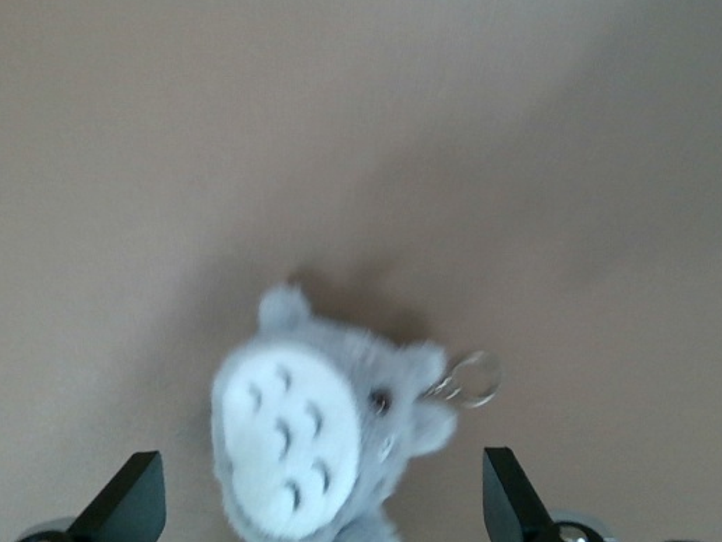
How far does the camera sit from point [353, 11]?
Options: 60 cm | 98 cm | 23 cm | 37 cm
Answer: 23 cm
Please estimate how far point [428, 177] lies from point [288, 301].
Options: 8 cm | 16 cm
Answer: 8 cm
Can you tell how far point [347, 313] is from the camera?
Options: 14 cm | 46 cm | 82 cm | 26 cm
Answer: 26 cm
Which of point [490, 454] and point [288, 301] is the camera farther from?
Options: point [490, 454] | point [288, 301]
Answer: point [288, 301]
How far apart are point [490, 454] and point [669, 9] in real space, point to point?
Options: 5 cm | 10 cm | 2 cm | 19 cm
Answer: 19 cm
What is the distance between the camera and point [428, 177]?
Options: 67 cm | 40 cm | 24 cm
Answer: 24 cm
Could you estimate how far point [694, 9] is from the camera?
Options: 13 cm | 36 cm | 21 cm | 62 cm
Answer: 21 cm
